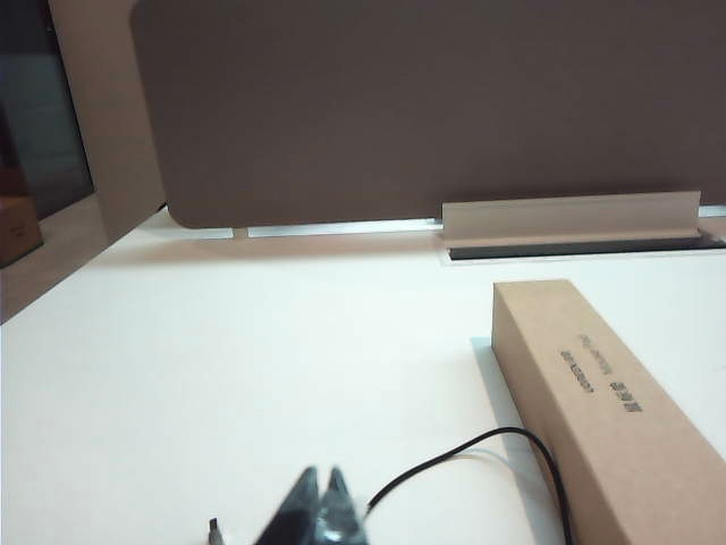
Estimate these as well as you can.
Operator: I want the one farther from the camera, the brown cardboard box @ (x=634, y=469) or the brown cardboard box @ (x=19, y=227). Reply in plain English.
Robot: Looking at the brown cardboard box @ (x=634, y=469) and the brown cardboard box @ (x=19, y=227), the one further back is the brown cardboard box @ (x=19, y=227).
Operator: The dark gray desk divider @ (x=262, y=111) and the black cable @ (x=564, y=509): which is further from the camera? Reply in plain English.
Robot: Between the dark gray desk divider @ (x=262, y=111) and the black cable @ (x=564, y=509), the one lying at greater depth is the dark gray desk divider.
